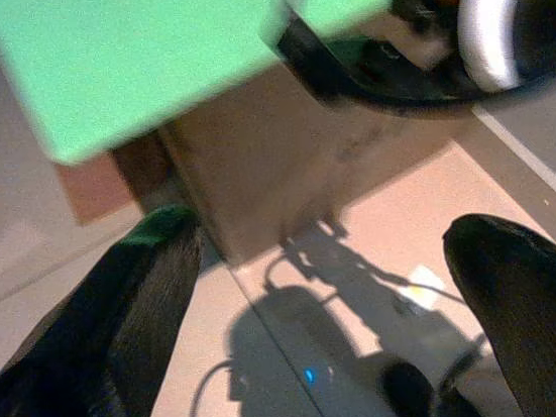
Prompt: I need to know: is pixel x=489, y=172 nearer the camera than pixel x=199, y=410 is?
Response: No

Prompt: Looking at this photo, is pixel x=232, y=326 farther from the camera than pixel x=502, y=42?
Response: Yes

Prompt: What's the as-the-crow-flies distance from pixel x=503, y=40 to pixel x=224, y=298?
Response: 25.9 inches

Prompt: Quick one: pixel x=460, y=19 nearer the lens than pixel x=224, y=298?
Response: Yes

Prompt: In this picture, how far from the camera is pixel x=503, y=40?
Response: 5.5 inches

